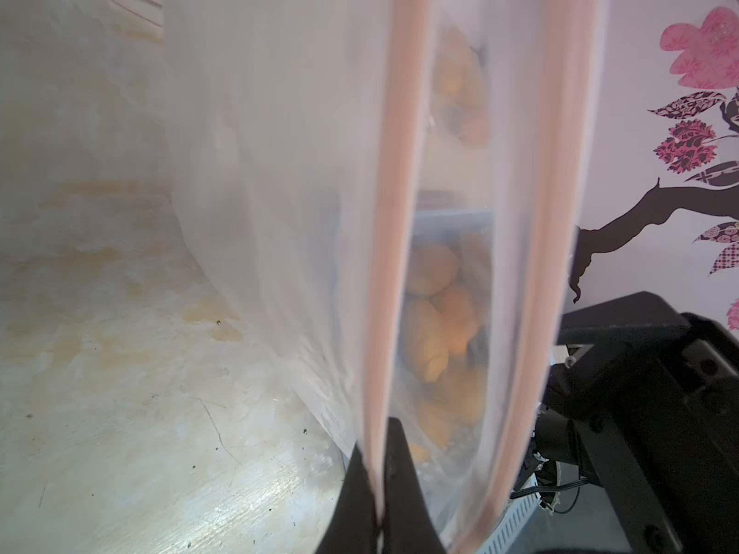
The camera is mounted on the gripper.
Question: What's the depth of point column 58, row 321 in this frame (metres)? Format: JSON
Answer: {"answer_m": 0.22}

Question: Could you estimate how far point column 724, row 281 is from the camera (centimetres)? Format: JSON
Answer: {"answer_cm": 53}

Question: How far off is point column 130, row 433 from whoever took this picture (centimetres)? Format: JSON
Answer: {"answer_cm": 23}

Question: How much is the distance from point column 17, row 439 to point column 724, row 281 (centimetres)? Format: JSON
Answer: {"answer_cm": 90}

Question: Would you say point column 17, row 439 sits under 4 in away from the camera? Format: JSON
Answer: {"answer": false}

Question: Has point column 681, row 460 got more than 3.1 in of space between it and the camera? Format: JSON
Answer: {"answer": true}

